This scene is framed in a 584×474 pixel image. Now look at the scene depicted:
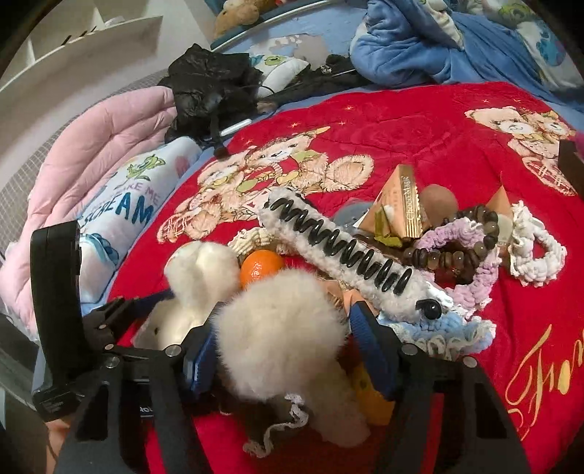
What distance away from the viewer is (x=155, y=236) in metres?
0.332

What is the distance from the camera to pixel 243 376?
0.293ft

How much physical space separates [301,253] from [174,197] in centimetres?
39.8

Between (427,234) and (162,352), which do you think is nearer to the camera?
(162,352)

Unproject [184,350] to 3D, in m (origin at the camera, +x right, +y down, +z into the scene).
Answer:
(-0.041, 0.040, 0.074)

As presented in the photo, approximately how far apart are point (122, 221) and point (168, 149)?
311 mm

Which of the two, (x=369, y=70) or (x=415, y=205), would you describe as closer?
(x=415, y=205)

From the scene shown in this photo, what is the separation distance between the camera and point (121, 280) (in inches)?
11.16

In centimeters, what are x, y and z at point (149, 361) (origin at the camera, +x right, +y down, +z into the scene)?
(-5.4, 4.4, 6.5)

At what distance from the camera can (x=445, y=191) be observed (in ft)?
0.456

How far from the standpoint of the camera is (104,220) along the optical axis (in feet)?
1.139

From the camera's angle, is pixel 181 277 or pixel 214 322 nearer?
pixel 214 322

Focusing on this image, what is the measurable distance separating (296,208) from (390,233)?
61 mm

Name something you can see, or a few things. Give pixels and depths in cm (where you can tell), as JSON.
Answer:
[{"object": "pink quilt", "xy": [109, 145]}, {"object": "bead bracelet", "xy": [457, 255]}, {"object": "beige fluffy pompom toy", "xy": [281, 328], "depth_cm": 9.4}, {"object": "orange", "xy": [261, 268], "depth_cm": 15.1}, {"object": "gold pyramid box", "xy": [401, 204], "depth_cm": 12.2}]

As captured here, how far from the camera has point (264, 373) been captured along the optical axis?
0.289 feet

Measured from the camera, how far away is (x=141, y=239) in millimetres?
352

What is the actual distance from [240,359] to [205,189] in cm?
35.7

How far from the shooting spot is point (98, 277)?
11.95 inches
